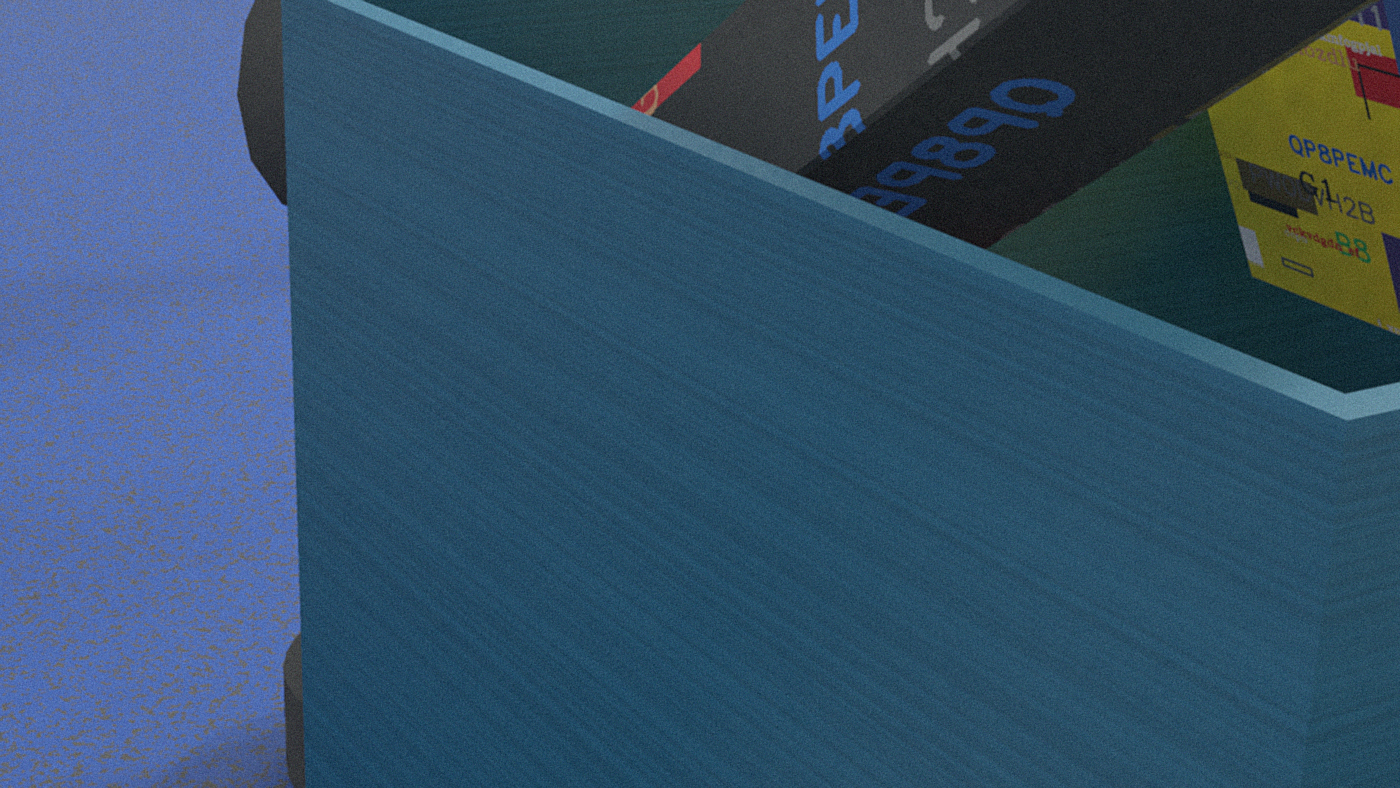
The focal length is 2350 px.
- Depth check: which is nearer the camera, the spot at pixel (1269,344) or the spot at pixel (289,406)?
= spot at pixel (1269,344)
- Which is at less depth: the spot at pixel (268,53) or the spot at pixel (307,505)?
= spot at pixel (307,505)
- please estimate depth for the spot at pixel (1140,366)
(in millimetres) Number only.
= 242
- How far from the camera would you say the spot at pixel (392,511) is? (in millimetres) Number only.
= 419
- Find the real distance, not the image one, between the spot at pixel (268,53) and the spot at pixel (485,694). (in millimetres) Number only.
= 194
